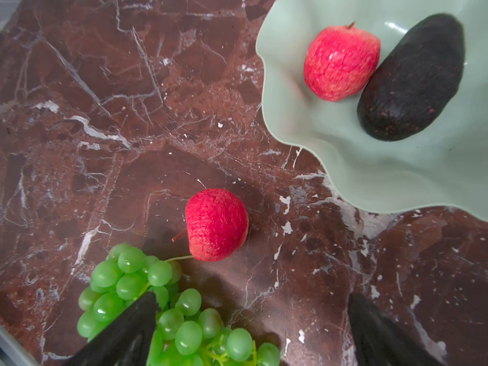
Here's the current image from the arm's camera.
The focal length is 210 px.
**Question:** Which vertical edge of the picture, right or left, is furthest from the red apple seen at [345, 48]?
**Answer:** Left.

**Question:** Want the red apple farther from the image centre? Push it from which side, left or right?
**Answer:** Left.

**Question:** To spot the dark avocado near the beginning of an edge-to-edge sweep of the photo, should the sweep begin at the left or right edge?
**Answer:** Right.

